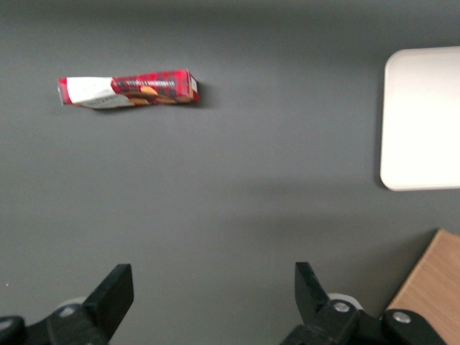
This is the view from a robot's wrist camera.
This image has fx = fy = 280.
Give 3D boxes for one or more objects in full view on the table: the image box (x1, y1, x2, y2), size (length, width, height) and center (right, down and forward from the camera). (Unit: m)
1. red cookie package: [58, 70, 199, 109], [0.221, 0.049, 0.105], [-0.168, -0.142, 0.495] m

